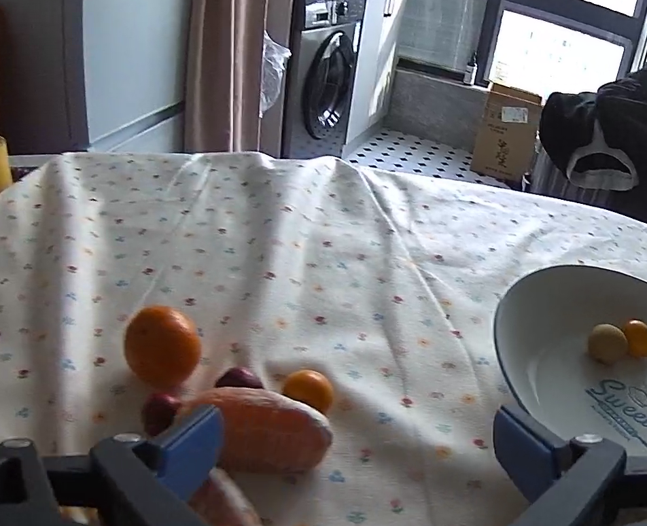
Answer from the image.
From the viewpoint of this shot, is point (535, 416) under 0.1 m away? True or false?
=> False.
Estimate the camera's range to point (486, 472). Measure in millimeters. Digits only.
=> 226
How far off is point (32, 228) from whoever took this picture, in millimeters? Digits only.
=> 364
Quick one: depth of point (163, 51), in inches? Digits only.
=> 39.9
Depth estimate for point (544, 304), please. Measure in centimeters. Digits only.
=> 30.7
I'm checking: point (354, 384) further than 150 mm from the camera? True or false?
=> True.
